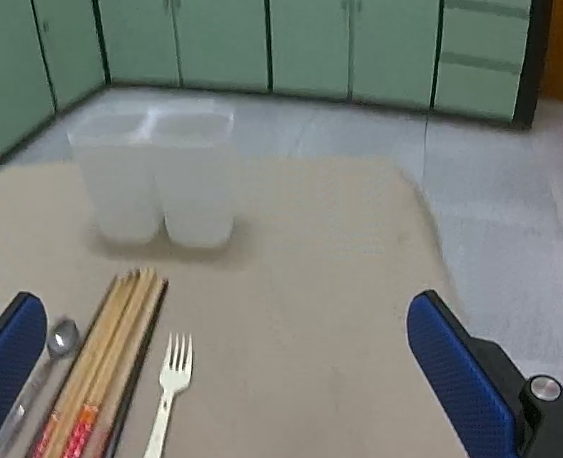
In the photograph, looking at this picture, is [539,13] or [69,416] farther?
[539,13]

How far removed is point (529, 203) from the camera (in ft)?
4.320

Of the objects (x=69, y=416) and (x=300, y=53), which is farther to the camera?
(x=300, y=53)

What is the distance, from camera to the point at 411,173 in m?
1.467

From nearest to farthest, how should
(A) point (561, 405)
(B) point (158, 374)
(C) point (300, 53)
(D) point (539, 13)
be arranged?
(A) point (561, 405) < (B) point (158, 374) < (D) point (539, 13) < (C) point (300, 53)

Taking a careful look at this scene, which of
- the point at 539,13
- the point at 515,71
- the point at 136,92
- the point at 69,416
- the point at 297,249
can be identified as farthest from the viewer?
the point at 136,92

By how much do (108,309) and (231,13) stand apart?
171.9 centimetres

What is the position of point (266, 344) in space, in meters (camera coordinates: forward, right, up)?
(0.340, -0.010, -0.091)

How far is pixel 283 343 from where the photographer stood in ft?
1.116

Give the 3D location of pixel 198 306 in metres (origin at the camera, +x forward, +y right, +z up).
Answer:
(0.368, -0.070, -0.068)

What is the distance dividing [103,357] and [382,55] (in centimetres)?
167.8

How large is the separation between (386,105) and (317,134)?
0.383 meters

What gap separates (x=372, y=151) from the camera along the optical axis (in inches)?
62.80

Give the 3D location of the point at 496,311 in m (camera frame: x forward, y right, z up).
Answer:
(0.991, 0.542, -0.216)

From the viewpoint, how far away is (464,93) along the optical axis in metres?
1.658

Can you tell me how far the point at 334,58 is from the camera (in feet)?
5.728

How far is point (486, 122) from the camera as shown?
1.737m

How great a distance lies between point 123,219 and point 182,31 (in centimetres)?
174.5

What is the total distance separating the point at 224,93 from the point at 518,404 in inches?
82.98

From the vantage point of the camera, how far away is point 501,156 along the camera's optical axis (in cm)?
154.9

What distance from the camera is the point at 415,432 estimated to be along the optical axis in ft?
0.898

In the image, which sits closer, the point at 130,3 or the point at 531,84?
the point at 531,84

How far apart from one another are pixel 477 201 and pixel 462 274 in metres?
0.350
